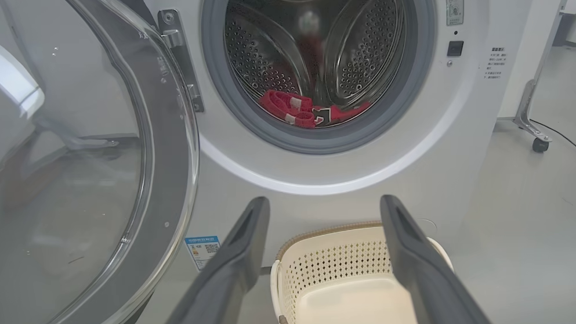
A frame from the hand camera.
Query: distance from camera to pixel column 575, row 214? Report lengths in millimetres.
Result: 652 millimeters
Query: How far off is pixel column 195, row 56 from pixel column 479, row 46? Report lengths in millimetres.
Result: 376 millimeters
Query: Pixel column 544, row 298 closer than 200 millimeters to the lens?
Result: No
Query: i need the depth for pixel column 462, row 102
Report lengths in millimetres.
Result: 393 millimeters
